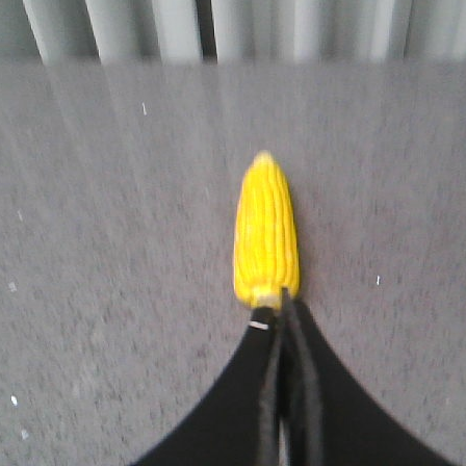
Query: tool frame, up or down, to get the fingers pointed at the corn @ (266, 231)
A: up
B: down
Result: B
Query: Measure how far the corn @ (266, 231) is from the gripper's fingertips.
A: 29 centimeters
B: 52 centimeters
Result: A
